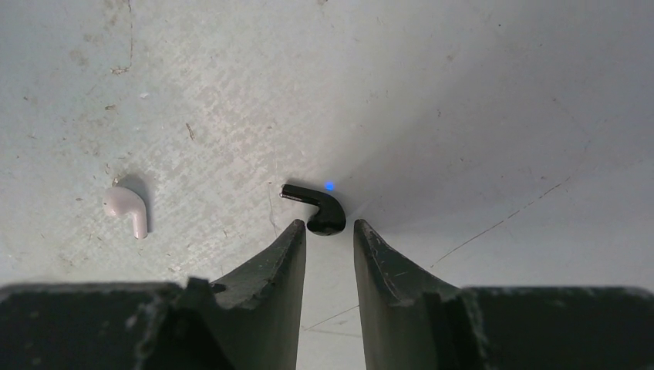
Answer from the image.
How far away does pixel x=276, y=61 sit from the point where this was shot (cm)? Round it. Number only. 12
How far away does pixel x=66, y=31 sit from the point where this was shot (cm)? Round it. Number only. 13
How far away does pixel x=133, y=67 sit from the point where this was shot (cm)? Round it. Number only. 13
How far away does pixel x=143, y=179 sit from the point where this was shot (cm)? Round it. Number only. 16
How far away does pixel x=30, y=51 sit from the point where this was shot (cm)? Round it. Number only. 14
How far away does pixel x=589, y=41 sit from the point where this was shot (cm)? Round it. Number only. 10
